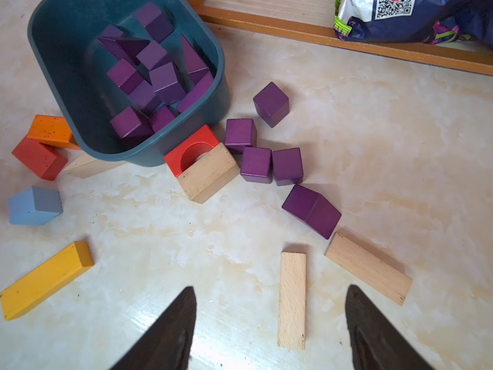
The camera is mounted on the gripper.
- lens-to-red arch block located at 191,146 distance (cm): 24.0
- the plain tan block located at 292,300 physical width (cm): 2.5
- spatial distance the storage bin located at 62,60 to the plain tan block located at 292,300 (cm): 37.0
- foreground pick, the purple bricks vs the storage bin: purple bricks
